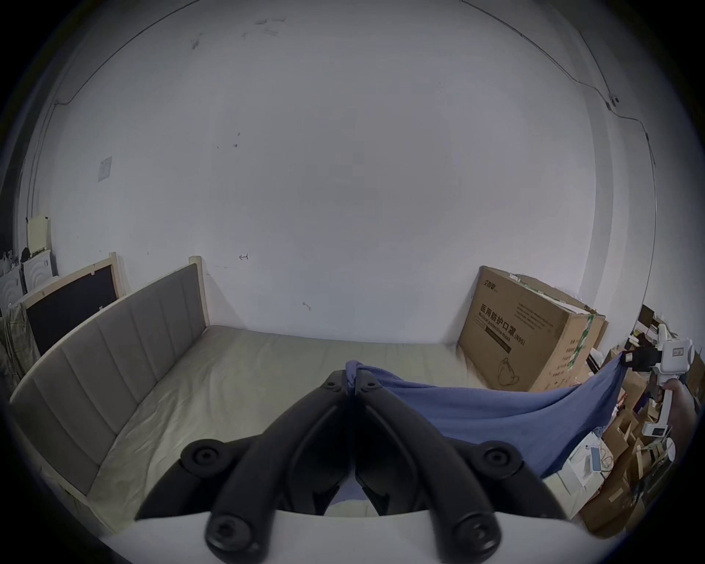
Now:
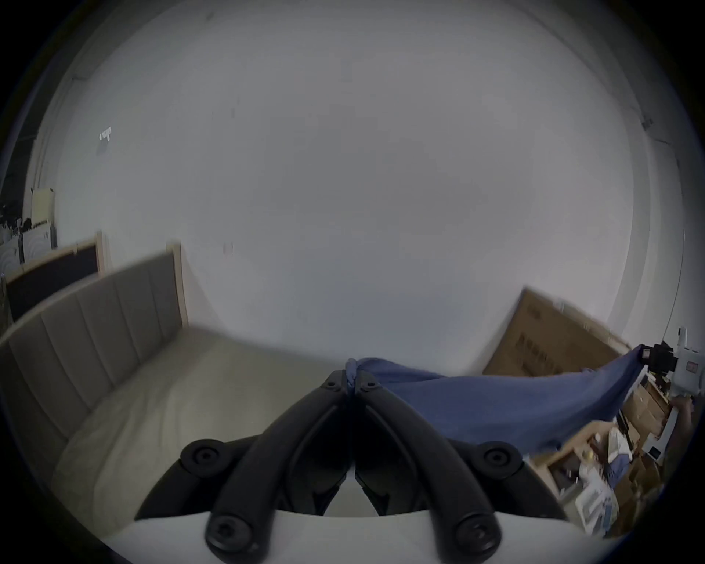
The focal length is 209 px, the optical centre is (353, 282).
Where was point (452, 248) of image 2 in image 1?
[413, 243]
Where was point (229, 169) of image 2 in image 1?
[239, 198]
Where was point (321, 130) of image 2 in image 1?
[308, 164]
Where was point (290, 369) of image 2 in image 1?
[301, 346]
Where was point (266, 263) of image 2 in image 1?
[275, 267]
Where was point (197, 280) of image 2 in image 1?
[218, 286]
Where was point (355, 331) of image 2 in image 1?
[347, 313]
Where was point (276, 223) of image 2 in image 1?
[281, 237]
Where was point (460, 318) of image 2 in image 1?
[428, 296]
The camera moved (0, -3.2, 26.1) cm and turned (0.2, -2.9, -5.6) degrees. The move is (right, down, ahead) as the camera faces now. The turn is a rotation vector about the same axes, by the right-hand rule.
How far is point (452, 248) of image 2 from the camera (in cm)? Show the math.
Same point in image 1: (413, 243)
Lens distortion: too large to triangulate
Depth by eye ≈ 68.4 cm
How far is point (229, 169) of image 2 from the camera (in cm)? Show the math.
Same point in image 1: (239, 198)
Lens distortion: too large to triangulate
Depth by eye ≈ 59.7 cm
